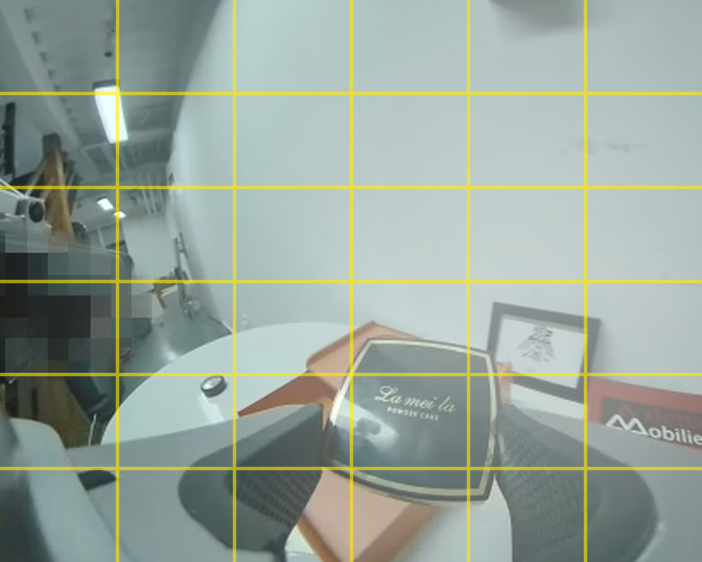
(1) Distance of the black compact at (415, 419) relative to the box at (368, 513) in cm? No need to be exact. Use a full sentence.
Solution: The Euclidean distance from the box at (368, 513) to the black compact at (415, 419) measures 22 centimeters.
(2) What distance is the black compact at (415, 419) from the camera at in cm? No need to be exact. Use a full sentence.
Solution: Judging by eye, the black compact at (415, 419) is 9 centimeters from the camera.
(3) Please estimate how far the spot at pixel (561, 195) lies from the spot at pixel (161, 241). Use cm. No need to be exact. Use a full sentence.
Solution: The distance of the spot at pixel (561, 195) from the spot at pixel (161, 241) is about 567 centimeters.
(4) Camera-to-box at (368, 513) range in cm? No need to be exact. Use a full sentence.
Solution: The box at (368, 513) appears at a camera distance of 21 centimeters.
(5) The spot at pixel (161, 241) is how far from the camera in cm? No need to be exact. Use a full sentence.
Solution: The photo places the spot at pixel (161, 241) at a depth of 441 centimeters.
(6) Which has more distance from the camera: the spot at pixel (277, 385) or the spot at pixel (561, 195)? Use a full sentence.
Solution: Between the spot at pixel (561, 195) and the spot at pixel (277, 385), the greater distance from the camera belongs to the spot at pixel (277, 385).
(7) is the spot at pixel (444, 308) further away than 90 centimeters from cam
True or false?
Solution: False
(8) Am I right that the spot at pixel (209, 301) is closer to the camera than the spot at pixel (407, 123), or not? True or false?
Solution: False
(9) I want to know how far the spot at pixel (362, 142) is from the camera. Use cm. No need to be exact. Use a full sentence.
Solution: In camera coordinates, the spot at pixel (362, 142) has a depth of 46 centimeters.
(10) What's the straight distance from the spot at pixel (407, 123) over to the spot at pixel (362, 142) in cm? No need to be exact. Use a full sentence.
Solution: The Euclidean distance from the spot at pixel (407, 123) to the spot at pixel (362, 142) measures 11 centimeters.
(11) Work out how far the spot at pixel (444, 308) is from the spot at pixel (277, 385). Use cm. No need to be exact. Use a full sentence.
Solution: Taking depth into account, the spot at pixel (444, 308) and the spot at pixel (277, 385) are 33 centimeters apart.
